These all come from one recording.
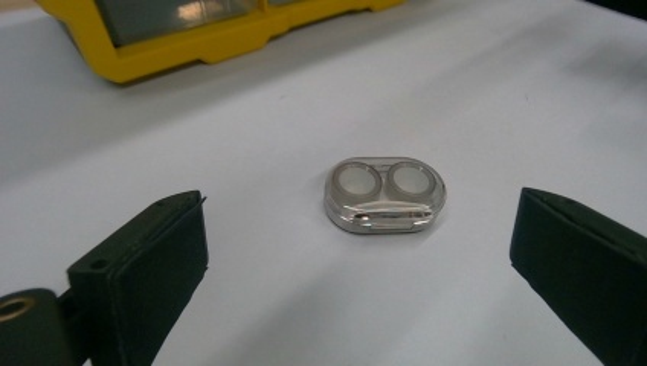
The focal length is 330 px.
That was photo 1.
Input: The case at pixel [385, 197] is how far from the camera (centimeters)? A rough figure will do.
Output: 17 centimetres
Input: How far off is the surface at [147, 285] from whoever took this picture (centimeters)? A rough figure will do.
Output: 7 centimetres
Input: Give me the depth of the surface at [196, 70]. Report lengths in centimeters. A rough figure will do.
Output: 26 centimetres
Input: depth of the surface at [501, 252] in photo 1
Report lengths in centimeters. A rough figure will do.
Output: 17 centimetres
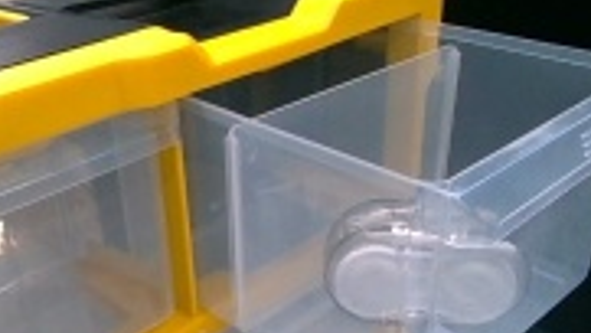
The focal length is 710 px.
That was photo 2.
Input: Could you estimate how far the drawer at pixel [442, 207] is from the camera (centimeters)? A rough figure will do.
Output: 16 centimetres
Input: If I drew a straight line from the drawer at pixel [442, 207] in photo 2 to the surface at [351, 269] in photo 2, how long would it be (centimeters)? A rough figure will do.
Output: 4 centimetres
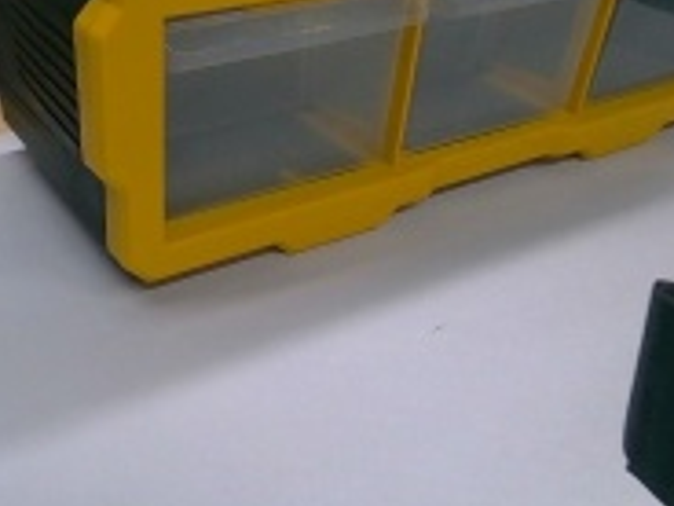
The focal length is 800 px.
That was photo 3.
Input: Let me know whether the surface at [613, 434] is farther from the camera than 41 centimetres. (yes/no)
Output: No
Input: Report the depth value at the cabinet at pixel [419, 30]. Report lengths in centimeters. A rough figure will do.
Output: 34 centimetres
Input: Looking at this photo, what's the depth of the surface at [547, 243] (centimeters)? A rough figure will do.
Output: 38 centimetres
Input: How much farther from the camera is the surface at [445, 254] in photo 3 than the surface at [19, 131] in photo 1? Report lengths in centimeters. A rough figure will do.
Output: 16 centimetres
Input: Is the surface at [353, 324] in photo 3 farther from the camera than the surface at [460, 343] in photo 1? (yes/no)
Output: Yes
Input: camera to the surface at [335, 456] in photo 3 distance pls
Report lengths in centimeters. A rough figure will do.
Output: 25 centimetres
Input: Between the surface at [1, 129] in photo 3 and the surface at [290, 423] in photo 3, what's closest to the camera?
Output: The surface at [290, 423] in photo 3
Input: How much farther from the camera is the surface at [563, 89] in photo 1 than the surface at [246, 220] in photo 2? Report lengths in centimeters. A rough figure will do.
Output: 7 centimetres
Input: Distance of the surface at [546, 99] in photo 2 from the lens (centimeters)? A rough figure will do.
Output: 27 centimetres
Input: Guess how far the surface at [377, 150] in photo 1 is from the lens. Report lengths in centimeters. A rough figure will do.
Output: 21 centimetres
